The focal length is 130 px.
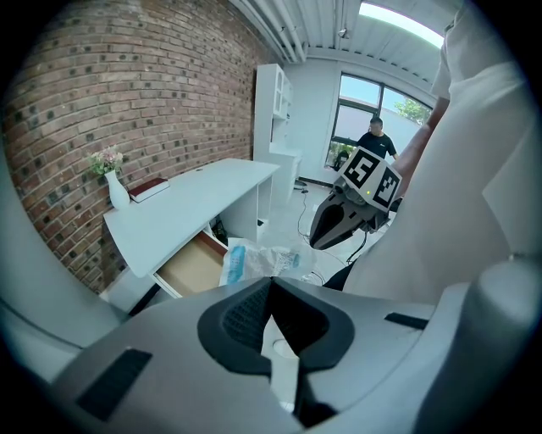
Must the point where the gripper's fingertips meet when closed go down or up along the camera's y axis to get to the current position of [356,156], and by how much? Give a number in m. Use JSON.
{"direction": "up", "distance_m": 0.154}

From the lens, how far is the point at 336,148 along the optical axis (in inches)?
122.86

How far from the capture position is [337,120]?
2745mm

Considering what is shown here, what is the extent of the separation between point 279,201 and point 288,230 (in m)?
0.779

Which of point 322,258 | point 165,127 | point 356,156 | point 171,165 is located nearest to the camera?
point 356,156

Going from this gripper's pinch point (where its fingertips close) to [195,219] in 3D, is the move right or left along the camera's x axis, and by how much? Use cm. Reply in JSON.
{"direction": "left", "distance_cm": 33.6}

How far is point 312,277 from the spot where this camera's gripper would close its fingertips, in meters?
1.254

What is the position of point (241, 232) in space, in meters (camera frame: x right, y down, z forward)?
(-0.362, 0.206, 1.500)

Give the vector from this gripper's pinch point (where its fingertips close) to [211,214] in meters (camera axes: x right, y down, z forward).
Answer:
(-0.276, -0.056, 0.424)

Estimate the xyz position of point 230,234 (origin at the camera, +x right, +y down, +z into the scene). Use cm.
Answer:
(-53.1, 24.3, 159.2)

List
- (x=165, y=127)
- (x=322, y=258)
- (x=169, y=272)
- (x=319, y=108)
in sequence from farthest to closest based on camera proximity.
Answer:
(x=319, y=108) → (x=322, y=258) → (x=165, y=127) → (x=169, y=272)

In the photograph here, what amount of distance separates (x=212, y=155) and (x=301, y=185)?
7.710 feet

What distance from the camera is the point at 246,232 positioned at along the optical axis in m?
1.472

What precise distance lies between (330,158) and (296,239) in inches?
114.84

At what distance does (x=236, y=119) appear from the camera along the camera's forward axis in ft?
4.715

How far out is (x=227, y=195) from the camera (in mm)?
691

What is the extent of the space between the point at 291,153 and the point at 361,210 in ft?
6.980

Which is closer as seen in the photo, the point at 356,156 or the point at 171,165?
the point at 356,156

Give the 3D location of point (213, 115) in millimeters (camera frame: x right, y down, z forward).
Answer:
(-609, -1048, 1070)

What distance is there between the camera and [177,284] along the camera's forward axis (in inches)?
19.42

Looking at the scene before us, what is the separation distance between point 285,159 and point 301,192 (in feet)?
3.652

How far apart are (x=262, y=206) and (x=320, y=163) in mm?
2515

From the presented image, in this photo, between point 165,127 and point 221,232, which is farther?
point 221,232

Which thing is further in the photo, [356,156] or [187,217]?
[187,217]

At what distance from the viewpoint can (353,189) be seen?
0.194 metres

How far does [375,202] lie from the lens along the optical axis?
6.18 inches

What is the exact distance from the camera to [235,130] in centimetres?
149.3
